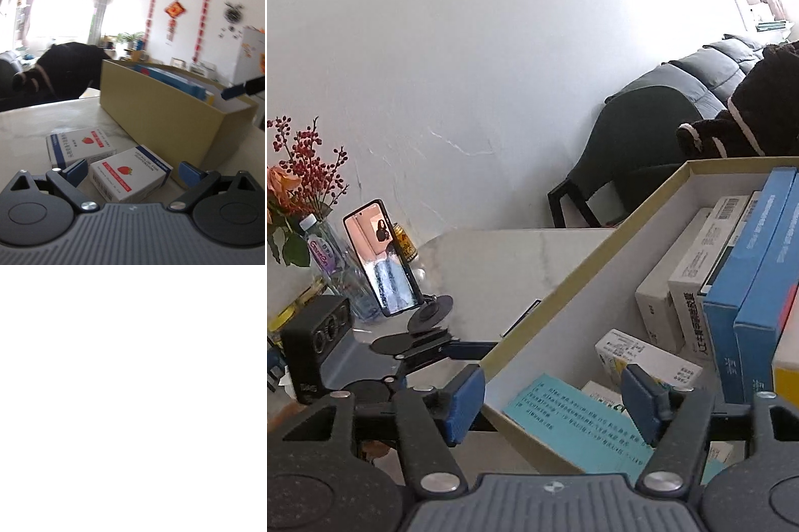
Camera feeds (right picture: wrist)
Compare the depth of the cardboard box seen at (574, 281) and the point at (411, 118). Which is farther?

the point at (411, 118)

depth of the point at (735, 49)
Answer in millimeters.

1936 mm

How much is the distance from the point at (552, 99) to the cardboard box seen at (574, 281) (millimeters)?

1067 mm

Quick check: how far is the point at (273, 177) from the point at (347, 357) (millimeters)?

428 mm

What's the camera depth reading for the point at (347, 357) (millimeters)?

302 mm

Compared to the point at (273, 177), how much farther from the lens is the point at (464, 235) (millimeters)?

305 mm

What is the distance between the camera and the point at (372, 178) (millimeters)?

820 mm

